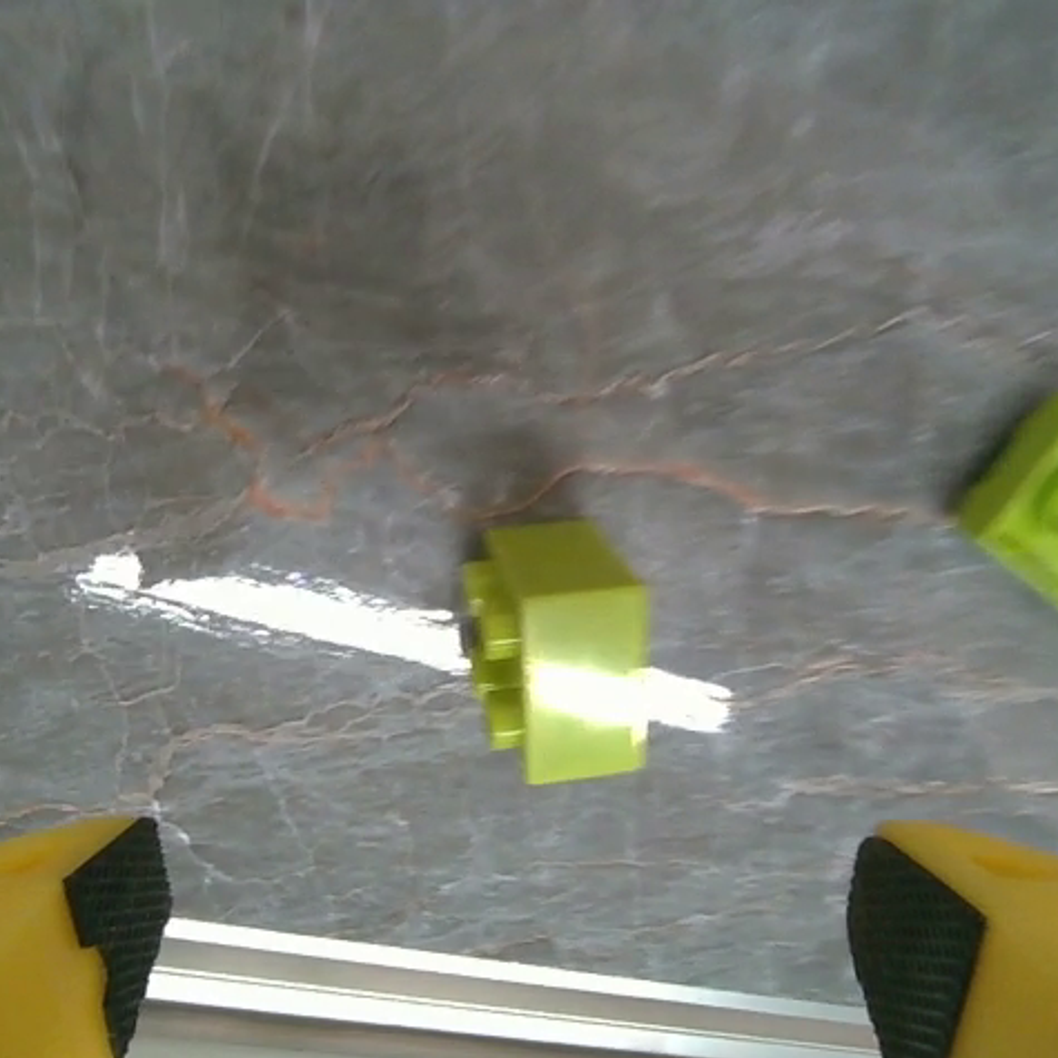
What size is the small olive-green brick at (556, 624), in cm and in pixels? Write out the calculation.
Actual size ≈ 4.4 cm
Edges: (556, 520), (556, 782)
Apparent size = 782 - 520 = 262 px
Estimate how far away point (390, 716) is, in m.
0.162
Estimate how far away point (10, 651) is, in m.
0.145
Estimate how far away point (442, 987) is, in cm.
18.6
